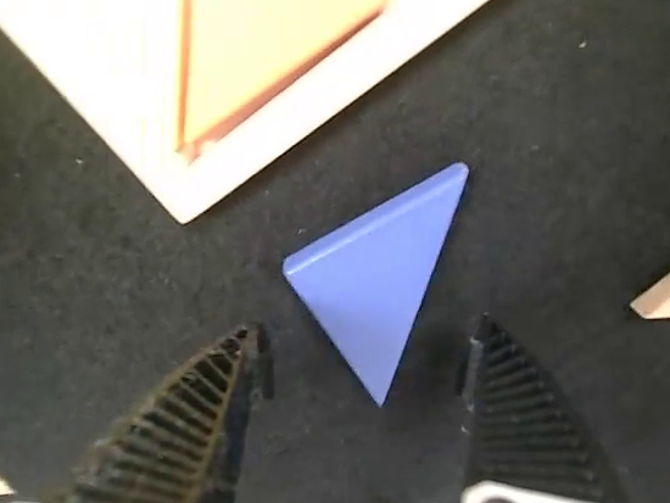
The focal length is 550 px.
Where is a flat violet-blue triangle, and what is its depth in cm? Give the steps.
Pixel: (383, 277)
Edge pixels: (311, 243), (426, 286)
Size in the image = sqrt((426 - 311)^2 + (286 - 243)^2) = 123 px
Physical size: about 3.1 cm
Distance = focal length * physical size / size in the image = 550 * 3.1 / 123 = 13.9 cm
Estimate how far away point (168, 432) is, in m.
0.094
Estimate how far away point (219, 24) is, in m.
0.110
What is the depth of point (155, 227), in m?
0.135
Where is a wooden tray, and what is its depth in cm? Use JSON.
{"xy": [113, 89], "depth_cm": 11.5}
